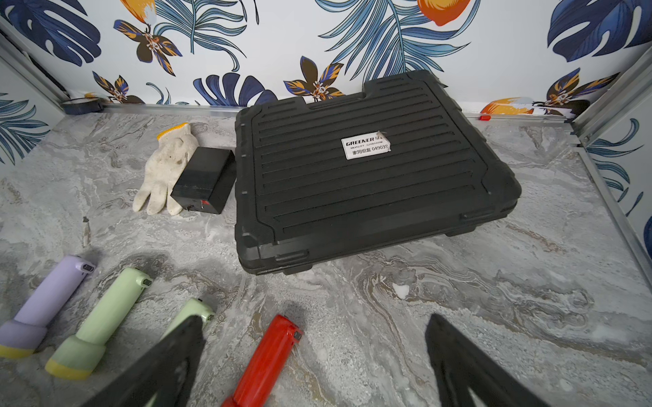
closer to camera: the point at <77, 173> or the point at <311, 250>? point at <311, 250>
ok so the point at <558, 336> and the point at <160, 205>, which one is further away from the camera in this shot point at <160, 205>
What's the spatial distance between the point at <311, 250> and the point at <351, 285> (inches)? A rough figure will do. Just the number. 3
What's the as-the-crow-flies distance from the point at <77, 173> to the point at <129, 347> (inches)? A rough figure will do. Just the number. 15
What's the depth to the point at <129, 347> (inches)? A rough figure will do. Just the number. 12
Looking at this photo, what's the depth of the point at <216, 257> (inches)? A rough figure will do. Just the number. 14
